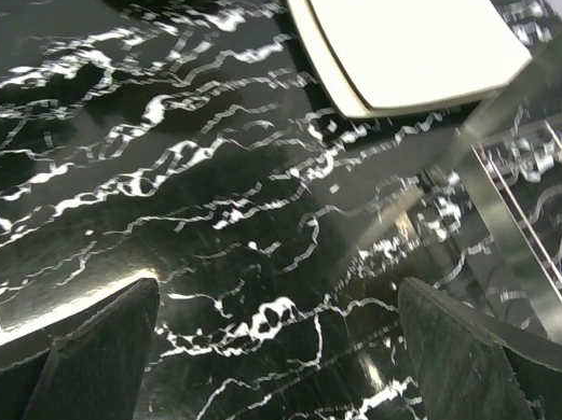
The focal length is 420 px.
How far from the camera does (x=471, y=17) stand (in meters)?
0.475

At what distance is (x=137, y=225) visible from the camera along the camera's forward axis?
1.149ft

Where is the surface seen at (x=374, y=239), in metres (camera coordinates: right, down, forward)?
(0.085, 0.027, 0.380)

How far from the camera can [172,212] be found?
1.181 ft

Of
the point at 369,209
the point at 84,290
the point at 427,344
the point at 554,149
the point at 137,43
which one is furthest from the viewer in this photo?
the point at 554,149

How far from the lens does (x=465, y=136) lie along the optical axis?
35.0 cm

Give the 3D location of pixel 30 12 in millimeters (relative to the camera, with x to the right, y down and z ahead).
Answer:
(-246, -194, 424)

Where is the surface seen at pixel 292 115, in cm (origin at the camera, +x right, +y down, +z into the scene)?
(1.2, -9.2, 42.2)

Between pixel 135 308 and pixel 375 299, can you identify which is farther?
pixel 375 299

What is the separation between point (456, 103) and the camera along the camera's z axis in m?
0.442

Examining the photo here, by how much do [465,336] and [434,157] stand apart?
0.363 meters

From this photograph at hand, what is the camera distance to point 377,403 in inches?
12.65

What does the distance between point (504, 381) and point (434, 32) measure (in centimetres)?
45.7

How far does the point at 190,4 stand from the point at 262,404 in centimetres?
40.4

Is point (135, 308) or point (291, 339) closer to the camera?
point (135, 308)

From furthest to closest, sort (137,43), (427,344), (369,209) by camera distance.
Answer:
1. (137,43)
2. (369,209)
3. (427,344)

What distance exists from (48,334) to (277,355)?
253 millimetres

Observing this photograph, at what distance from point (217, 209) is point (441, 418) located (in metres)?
0.283

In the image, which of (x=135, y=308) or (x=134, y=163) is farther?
(x=134, y=163)

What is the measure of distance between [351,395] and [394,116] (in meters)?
0.276

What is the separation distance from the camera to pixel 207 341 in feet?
1.052

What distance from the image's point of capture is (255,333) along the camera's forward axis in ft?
1.080

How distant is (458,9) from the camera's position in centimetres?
47.8
